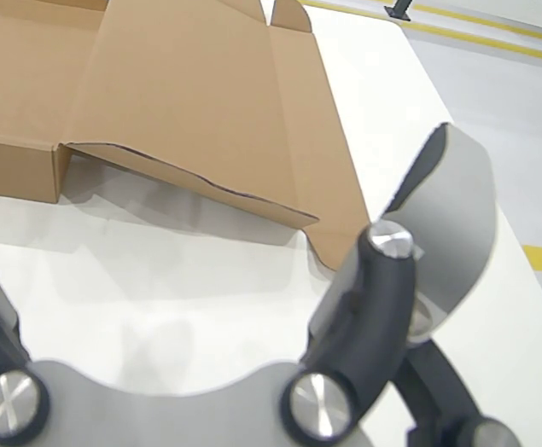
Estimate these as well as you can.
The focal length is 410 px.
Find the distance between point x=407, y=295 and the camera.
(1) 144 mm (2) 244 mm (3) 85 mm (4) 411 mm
3
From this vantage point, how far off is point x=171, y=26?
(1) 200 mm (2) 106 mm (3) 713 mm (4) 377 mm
4
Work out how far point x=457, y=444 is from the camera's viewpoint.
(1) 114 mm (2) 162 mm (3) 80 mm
3
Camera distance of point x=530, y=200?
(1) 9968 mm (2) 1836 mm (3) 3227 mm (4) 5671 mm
2
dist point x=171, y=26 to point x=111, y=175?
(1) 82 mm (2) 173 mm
2
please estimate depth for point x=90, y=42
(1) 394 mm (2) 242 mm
1
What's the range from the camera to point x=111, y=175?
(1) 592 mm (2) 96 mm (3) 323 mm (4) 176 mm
3
